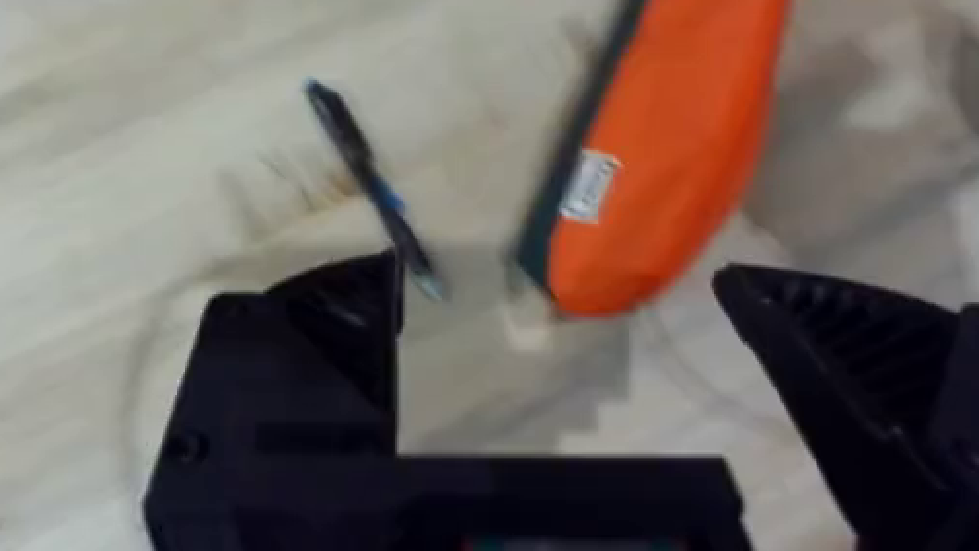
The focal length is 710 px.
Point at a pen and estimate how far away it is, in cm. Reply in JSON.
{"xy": [329, 110], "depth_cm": 39.7}
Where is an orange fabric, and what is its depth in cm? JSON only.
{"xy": [686, 104], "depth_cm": 33.3}
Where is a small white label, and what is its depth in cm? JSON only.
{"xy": [598, 168], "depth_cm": 35.6}
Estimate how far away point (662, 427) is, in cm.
40.1
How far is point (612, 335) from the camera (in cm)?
40.3
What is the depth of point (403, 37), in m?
0.410
